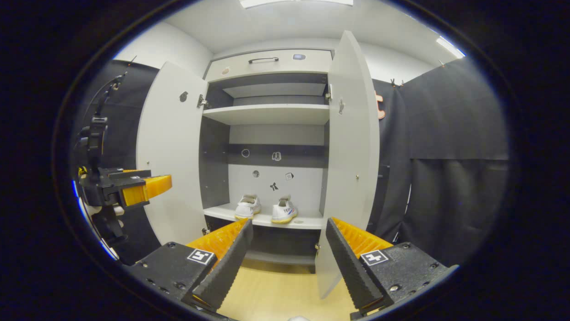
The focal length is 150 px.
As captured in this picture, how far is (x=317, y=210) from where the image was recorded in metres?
0.688

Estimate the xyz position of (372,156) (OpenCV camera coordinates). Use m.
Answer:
(0.117, -0.007, 0.171)

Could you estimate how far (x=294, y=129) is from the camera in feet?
2.312

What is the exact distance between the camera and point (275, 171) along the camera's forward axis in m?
0.722

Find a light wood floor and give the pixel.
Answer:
(269, 293)

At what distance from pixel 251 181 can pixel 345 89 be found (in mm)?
637

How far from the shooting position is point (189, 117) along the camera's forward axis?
410 millimetres

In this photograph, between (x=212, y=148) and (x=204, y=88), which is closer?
(x=204, y=88)

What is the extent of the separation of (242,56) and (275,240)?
94.3 cm

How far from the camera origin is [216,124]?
60.1 centimetres

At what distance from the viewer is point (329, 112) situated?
46.5 cm

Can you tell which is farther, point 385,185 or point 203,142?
point 385,185

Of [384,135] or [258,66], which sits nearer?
[258,66]

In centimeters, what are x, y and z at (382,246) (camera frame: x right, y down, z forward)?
(7.1, 7.2, 7.1)

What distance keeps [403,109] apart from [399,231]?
1.102 m

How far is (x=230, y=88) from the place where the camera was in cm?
57.4

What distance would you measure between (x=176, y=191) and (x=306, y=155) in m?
0.577

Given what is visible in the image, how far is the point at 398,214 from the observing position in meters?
0.804
